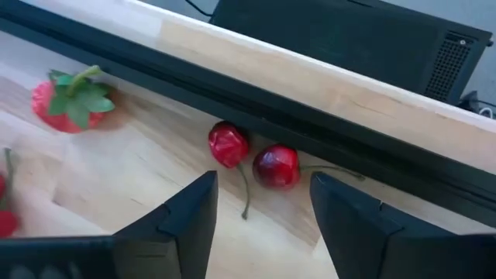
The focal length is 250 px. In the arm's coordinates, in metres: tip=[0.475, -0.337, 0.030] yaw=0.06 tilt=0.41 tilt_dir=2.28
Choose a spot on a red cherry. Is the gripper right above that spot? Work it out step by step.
Red cherry: at (276, 165)
Going straight down, the gripper lands at: (275, 178)
Error right in the image ≈ 0.000 m
Error up in the image ≈ 0.007 m
Image right, in the arm's axes = (cos(yaw), sin(yaw)) = (cos(0.06), sin(0.06)) = (0.998, 0.060)
Image up, in the arm's axes = (-sin(yaw), cos(yaw)) = (-0.060, 0.998)
Move = error right × image right + error up × image up = 0.000 × (0.998, 0.060) + 0.007 × (-0.060, 0.998) = (0.000, 0.007) m
Goal = tip + move = (0.475, -0.337) + (0.000, 0.007) = (0.475, -0.330) m
Distance to move = √(0.000² + 0.007²) = 0.007 m
Lined up (within 0.02 m)? 0.007 < 0.02, so yes
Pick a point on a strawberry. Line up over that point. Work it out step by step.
Strawberry: at (71, 105)
Going straight down, the gripper lands at: (275, 178)
Error right in the image ≈ -0.105 m
Error up in the image ≈ 0.036 m
Image right, in the arm's axes = (cos(yaw), sin(yaw)) = (cos(0.06), sin(0.06)) = (0.998, 0.060)
Image up, in the arm's axes = (-sin(yaw), cos(yaw)) = (-0.060, 0.998)
Move = error right × image right + error up × image up = -0.105 × (0.998, 0.060) + 0.036 × (-0.060, 0.998) = (-0.107, 0.030) m
Goal = tip + move = (0.475, -0.337) + (-0.107, 0.030) = (0.368, -0.307) m
Distance to move = √((-0.107)² + 0.030²) = 0.111 m
Already lined up (within 0.02 m)? 0.111 ≥ 0.02, so no
